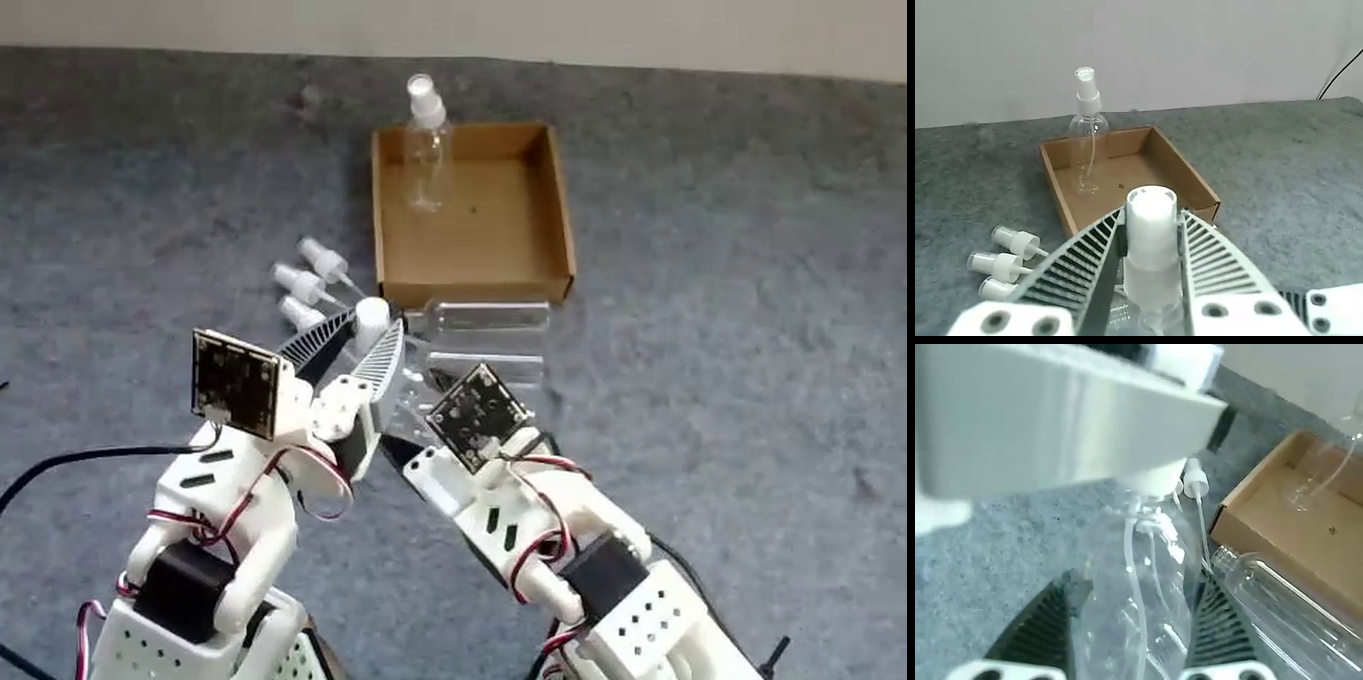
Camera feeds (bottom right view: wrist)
Question: what depth is the surface at (1033, 570) at
Use m. Number only.
Answer: 0.235

Question: what depth is the surface at (1212, 476) at
Use m. Number only.
Answer: 0.330

Question: what depth is the surface at (916, 579) at
Use m. Number only.
Answer: 0.221

Question: what depth is the surface at (1245, 517) at
Use m. Number only.
Answer: 0.296

Question: what depth is the surface at (1329, 546) at
Use m. Number only.
Answer: 0.285

Question: what depth is the surface at (1254, 487) at
Use m. Number only.
Answer: 0.299

Question: What distance separates the surface at (1346, 387) from the camera, in m? Number only.
Answer: 0.382

